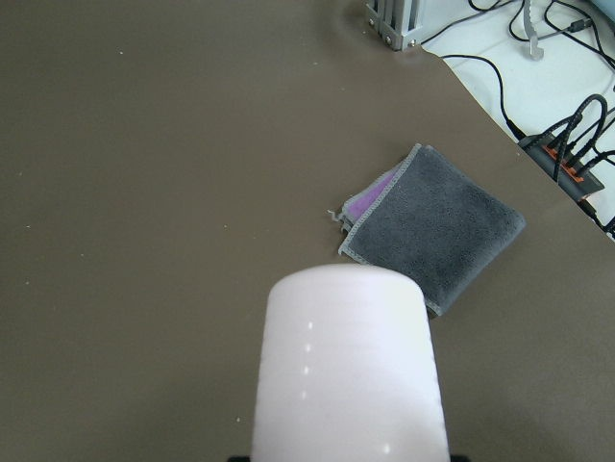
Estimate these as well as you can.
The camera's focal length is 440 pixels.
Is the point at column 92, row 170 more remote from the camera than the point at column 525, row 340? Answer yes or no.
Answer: Yes.
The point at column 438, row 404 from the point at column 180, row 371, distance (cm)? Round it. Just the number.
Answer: 29
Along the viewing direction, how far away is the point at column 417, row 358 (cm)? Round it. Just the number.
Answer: 14
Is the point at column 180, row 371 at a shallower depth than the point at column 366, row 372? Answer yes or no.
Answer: No.
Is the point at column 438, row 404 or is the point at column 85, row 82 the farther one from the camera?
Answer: point at column 85, row 82
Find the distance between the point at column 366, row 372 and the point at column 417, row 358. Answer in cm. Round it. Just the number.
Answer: 2
